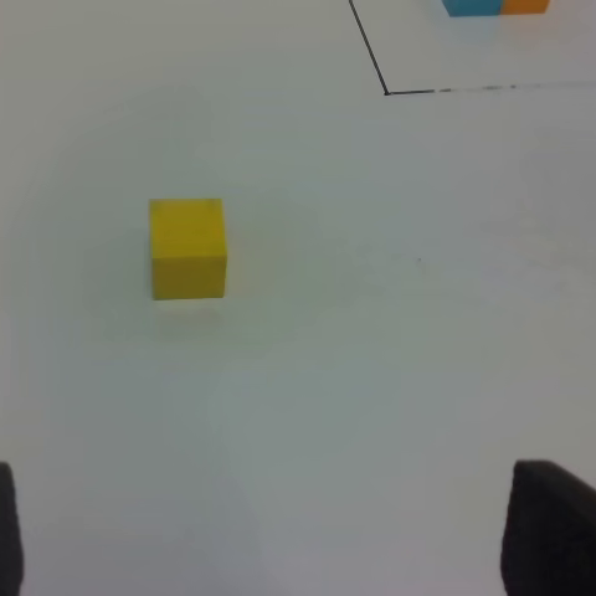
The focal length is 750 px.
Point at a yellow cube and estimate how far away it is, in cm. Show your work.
Position in the image: (188, 232)
Endpoints: (186, 198), (190, 298)
Apparent size = √((190 − 186)² + (298 − 198)²) = 100 px
Real size ≈ 5.3 cm
Depth = focal length × real size / apparent size = 750 × 5.3 / 100 = 39.8 cm
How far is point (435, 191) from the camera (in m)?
0.473
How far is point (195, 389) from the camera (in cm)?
37.7
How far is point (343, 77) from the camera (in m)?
0.531
